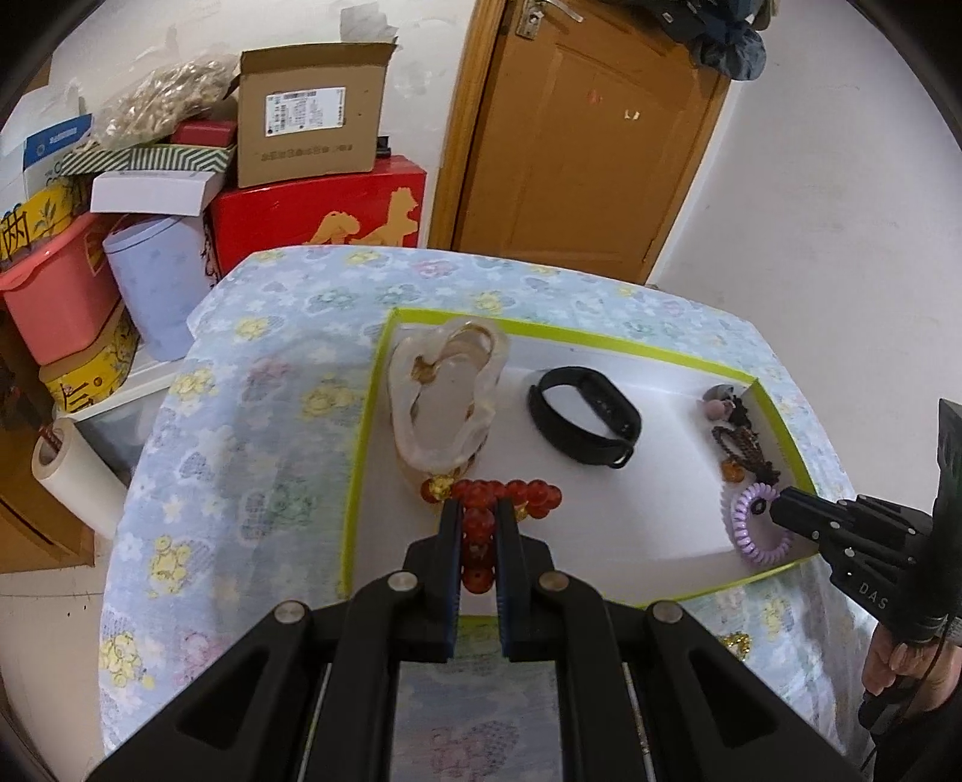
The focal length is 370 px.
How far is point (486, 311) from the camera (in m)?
0.260
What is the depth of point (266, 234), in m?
0.513
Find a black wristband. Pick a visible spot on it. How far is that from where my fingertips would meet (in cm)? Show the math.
Where the fingertips would meet: at (475, 508), depth ≈ 13.1 cm
Black wristband: at (586, 446), depth ≈ 17.7 cm
Ahead = object depth − fingertip depth = 17.7 − 13.1 = 4.6 cm
Right of the fingertips ≈ 5.5 cm
Down from the fingertips ≈ -1.8 cm
Total distance = √(ahead² + right² + down²) = √(4.6² + 5.5² + (-1.8)²) = 7.4 cm
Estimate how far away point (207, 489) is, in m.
0.136
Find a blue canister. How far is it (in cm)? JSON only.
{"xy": [172, 278], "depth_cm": 40.1}
